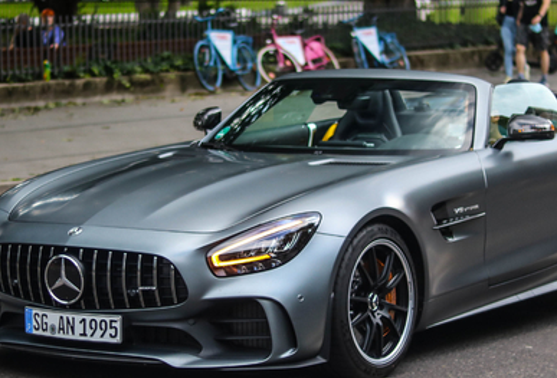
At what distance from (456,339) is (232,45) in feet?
52.4

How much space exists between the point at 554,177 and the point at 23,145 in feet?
32.1

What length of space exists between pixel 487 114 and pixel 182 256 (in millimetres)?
2057

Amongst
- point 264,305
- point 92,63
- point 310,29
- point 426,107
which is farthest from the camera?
point 310,29

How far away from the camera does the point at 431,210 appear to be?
573 cm

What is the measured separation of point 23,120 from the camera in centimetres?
1787

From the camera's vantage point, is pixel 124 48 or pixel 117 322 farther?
pixel 124 48

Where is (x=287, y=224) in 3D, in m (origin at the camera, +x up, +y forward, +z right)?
(-0.14, 5.16, 0.03)

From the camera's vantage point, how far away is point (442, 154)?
20.0 feet

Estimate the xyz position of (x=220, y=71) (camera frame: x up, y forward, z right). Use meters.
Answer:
(1.98, 21.73, -0.97)

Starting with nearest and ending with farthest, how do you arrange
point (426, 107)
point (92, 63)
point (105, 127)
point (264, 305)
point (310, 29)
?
point (264, 305), point (426, 107), point (105, 127), point (92, 63), point (310, 29)

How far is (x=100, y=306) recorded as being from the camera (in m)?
5.19

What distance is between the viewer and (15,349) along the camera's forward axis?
18.6ft

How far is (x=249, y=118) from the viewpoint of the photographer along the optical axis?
6853 mm

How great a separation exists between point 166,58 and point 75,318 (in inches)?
644

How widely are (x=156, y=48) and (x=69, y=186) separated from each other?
1557 cm

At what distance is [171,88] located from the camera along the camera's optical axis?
2115 centimetres

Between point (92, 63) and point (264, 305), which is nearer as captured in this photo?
point (264, 305)

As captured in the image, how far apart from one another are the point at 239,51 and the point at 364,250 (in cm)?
1708

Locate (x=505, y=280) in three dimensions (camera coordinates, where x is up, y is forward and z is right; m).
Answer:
(-0.44, 6.24, 1.10)

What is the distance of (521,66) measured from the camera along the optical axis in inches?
836

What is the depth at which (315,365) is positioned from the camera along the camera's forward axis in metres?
5.40

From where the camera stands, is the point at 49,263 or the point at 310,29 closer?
the point at 49,263
